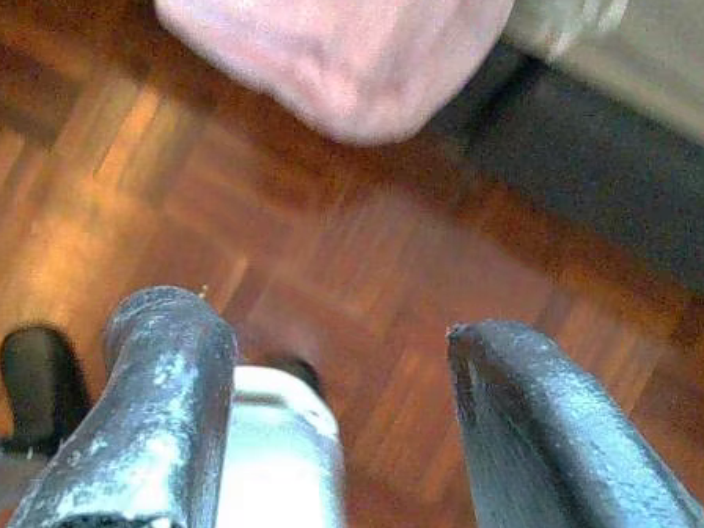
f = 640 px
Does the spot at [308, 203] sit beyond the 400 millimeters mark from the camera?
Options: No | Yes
Yes
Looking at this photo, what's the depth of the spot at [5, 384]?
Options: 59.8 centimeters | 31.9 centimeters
59.8 centimeters
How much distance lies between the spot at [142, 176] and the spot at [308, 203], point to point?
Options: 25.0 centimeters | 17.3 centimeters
17.3 centimeters
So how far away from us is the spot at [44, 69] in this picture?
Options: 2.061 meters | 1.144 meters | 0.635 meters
0.635 meters
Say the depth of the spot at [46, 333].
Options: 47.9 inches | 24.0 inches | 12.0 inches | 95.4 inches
24.0 inches
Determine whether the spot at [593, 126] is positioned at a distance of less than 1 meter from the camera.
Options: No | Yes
Yes
